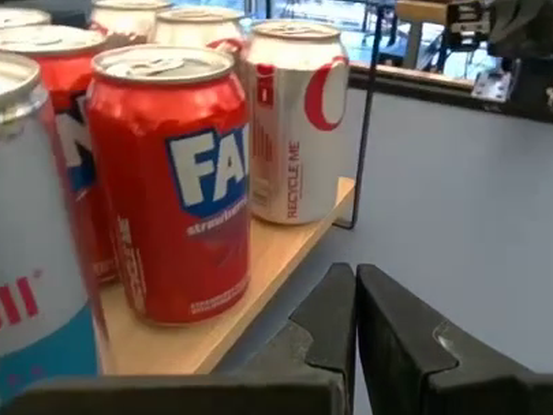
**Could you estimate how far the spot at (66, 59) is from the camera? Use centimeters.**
Roughly 19.5 centimeters.

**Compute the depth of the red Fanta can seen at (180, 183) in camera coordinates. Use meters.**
0.186 meters from the camera.

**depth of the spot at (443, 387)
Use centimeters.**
5.2 centimeters from the camera.

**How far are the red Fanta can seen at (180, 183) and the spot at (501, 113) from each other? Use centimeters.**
63.1 centimeters

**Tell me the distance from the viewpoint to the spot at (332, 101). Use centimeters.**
Looks like 26.0 centimeters.

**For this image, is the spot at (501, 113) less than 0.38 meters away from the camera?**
no

